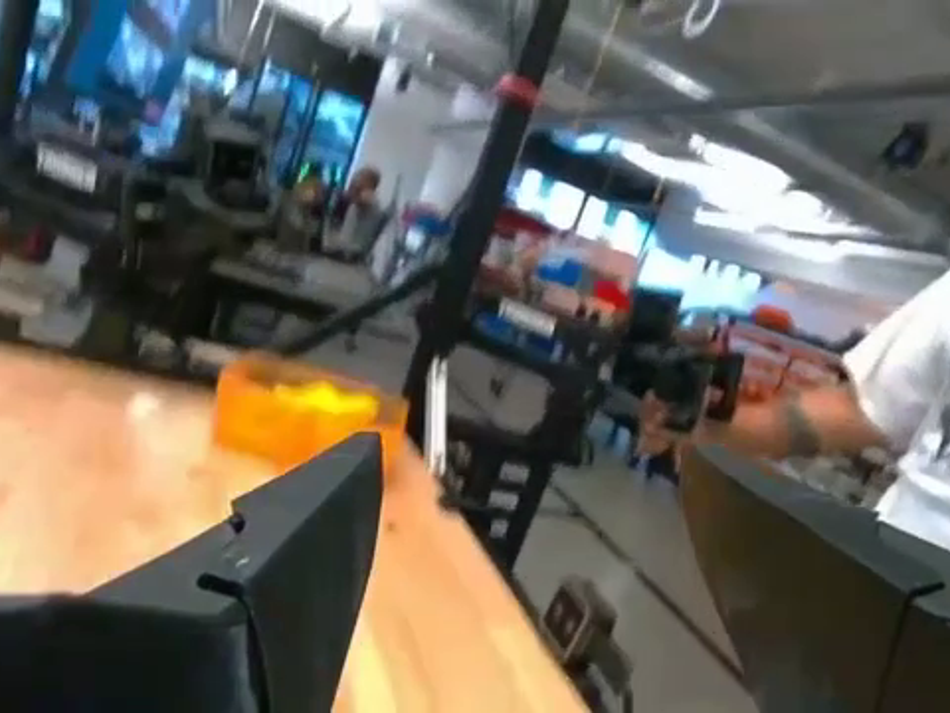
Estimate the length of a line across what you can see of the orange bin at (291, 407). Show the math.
Physical span ≈ 20.0 cm
Opposite edges: (218, 393), (399, 451)
Span in the image = √((399 − 218)² + (451 − 393)²) = 190 px
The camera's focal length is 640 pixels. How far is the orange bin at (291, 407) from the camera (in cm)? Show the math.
Distance = focal length × physical span ÷ span in the image = 640 × 20.0 ÷ 190 = 67.4 cm
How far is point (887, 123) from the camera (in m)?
4.176
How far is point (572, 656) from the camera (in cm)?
45.2
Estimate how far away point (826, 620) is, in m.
0.071
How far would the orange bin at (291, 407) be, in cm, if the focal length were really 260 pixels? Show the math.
Distance = focal length × physical span ÷ span in the image = 260 × 20.0 ÷ 190 = 27.4 cm
